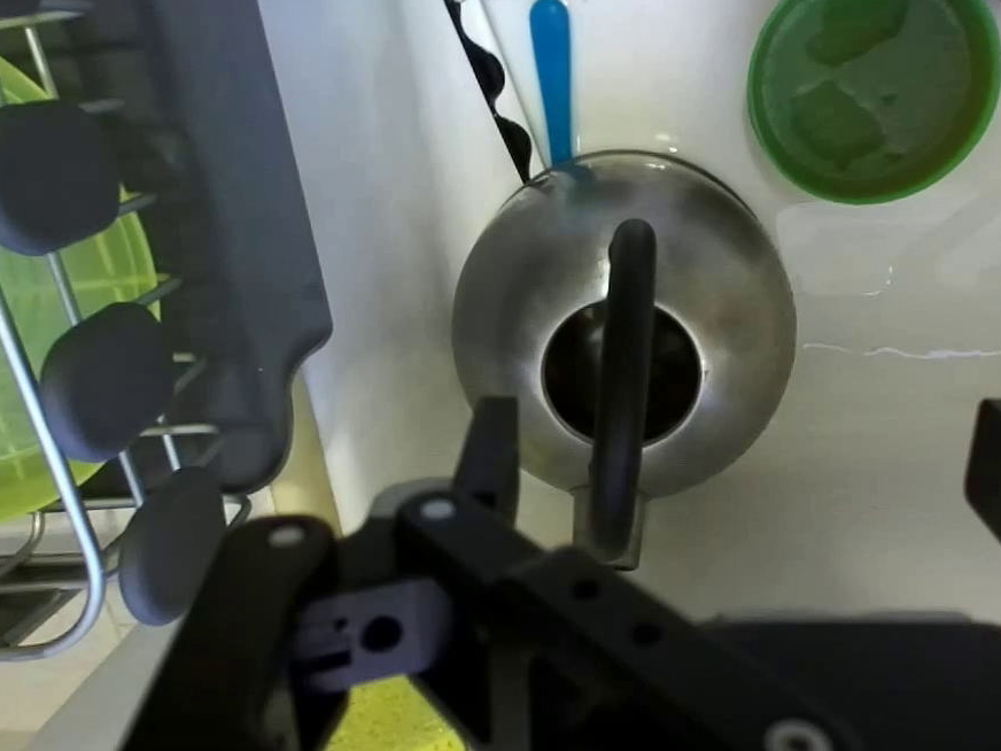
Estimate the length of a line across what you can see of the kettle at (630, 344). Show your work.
Physical size ≈ 17.5 cm
Endpoints: (497, 215), (743, 453)
Size in pixels = √((743 - 497)² + (453 - 215)²) = 342 px
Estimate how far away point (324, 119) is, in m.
0.388
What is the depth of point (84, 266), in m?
0.284
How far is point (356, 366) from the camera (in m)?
0.425
